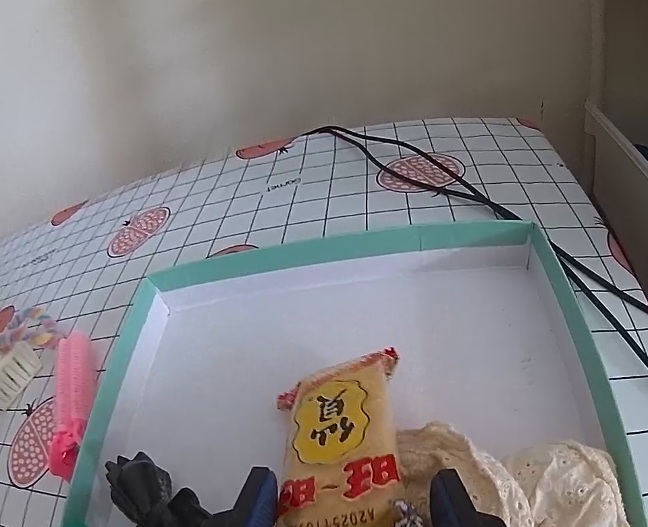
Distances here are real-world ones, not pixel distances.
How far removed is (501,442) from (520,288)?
0.090 metres

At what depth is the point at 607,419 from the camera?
4.80 inches

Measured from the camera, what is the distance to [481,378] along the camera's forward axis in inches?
6.79

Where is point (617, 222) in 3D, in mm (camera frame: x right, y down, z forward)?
(300, -62, 358)

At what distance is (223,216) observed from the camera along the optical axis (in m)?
0.343

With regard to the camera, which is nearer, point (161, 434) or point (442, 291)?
point (161, 434)

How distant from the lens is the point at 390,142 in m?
0.351

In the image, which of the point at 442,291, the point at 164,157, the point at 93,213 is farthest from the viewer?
the point at 164,157

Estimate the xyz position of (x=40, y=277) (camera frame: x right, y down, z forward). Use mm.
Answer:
(-309, -5, 383)

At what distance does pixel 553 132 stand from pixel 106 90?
548mm

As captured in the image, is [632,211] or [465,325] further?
[632,211]

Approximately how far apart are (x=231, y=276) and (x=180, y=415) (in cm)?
8.7

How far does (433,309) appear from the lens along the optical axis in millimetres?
209

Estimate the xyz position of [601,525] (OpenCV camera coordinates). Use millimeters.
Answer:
(83, 72, 84)

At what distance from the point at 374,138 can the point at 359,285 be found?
179 mm

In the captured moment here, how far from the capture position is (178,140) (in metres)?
0.506

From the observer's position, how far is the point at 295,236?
0.294m

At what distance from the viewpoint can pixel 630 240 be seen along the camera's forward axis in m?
0.323

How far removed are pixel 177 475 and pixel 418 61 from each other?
44.3 centimetres

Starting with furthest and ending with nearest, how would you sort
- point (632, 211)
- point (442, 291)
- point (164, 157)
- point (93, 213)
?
point (164, 157) > point (93, 213) > point (632, 211) > point (442, 291)

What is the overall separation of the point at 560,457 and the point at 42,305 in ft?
1.371

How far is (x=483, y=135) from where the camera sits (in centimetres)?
36.0

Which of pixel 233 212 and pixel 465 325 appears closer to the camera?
pixel 465 325
